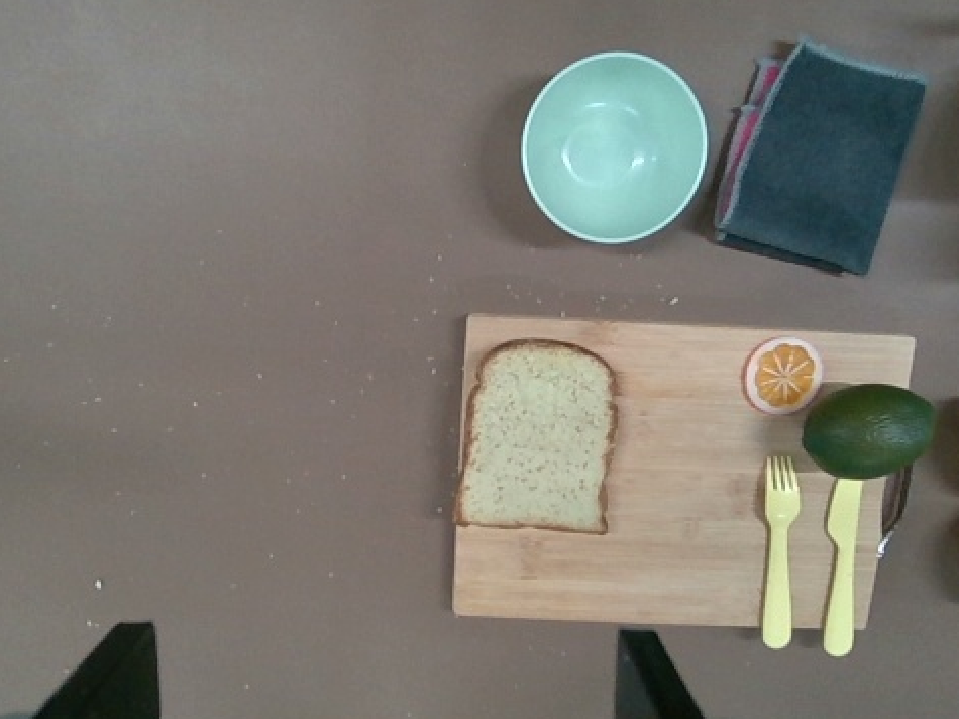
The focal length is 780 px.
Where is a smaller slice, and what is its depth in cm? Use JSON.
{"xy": [542, 404], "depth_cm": 57.5}
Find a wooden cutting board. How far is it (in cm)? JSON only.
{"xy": [679, 556], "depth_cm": 59.9}
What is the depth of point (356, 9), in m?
0.535
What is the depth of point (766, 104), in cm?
52.9
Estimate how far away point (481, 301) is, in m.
0.575
